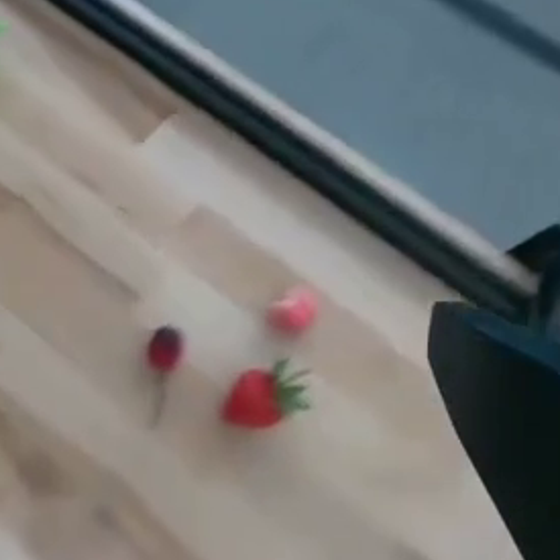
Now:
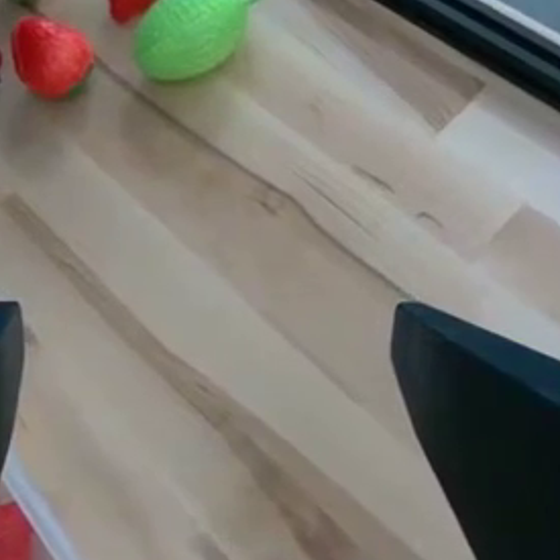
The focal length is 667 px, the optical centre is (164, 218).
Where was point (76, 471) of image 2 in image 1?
out of view
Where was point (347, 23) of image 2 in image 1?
[72, 54]
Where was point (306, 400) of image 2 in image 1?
[27, 360]
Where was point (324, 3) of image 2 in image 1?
[55, 36]
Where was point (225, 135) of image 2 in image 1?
out of view
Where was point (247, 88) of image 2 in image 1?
out of view
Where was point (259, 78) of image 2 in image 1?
out of view
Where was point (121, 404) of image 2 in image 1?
out of view
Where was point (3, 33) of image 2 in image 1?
out of view
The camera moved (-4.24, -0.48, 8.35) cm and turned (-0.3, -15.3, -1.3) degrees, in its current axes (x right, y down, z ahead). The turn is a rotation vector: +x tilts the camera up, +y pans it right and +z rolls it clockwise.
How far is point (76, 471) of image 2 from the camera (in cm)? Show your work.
Same point in image 1: out of view, so can't triangulate
Depth by eye: about 31.3 cm
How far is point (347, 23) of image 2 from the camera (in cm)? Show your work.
Same point in image 1: (72, 54)
Lens distortion: small
With the camera's turn undone = (72, 54) rotated by (0.3, 15.3, 1.3) degrees = (255, 50)
Disparity in x = 255 - 347 = -92 px
Pixels from centre = 255 - 164 = 91 px
Depth = (focal length * move right - pixels from centre * move ahead) / disparity = (667 * (-4.24) - 91 * 8.35) / (-92) = (-2828.08 - 759.85) / (-92) = -3587.93 / (-92) = 39.0 cm
